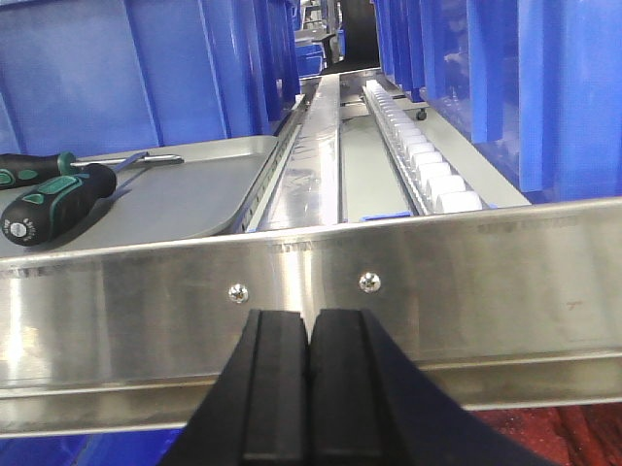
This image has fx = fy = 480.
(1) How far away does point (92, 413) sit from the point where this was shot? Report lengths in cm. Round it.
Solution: 23cm
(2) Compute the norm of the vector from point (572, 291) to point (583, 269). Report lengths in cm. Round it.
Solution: 1cm
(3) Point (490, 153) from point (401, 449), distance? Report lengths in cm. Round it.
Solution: 31cm
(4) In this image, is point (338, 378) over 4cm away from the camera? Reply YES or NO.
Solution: YES
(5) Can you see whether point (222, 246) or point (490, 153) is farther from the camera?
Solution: point (490, 153)
